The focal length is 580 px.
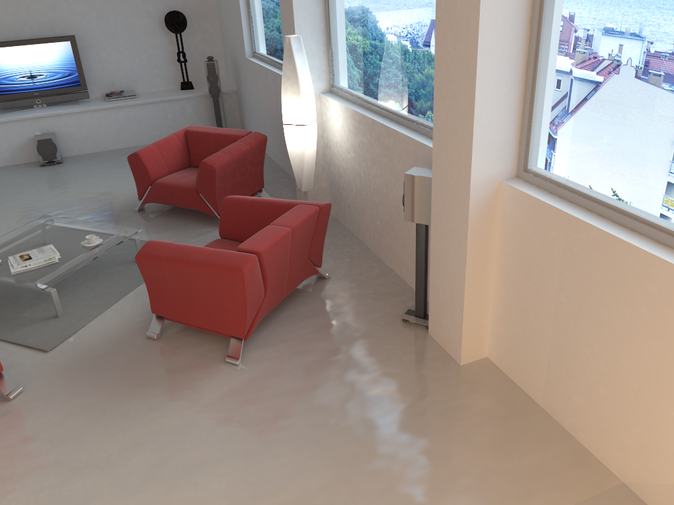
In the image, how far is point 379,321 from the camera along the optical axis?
4.18 m

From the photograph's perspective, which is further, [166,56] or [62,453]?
[166,56]

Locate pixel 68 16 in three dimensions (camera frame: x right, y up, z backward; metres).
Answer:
(-3.76, 3.32, -8.19)

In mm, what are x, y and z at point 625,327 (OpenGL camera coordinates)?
(1287, -336, -2604)

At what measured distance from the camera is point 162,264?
3835 mm

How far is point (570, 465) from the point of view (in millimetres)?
2943

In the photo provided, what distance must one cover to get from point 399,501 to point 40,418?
217 cm

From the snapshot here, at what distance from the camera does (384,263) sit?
497cm

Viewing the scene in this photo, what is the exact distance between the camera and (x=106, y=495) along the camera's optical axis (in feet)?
9.60

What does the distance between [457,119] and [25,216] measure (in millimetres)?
5210

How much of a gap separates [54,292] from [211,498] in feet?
7.57

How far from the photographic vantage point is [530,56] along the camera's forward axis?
294 cm

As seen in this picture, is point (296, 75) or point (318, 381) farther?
point (296, 75)

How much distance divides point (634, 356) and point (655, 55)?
4.18ft

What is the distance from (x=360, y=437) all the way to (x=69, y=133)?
273 inches

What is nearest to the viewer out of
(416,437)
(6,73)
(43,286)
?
(416,437)

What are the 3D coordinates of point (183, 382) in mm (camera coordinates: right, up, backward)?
(-971, -822, -3689)

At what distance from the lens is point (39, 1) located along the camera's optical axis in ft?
26.2

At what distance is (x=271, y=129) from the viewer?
7478mm

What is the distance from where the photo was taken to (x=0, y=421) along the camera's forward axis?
136 inches

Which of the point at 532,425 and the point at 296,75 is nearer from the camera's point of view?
the point at 532,425

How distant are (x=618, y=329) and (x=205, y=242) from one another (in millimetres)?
3853

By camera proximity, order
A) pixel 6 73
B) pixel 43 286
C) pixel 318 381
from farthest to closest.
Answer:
pixel 6 73
pixel 43 286
pixel 318 381
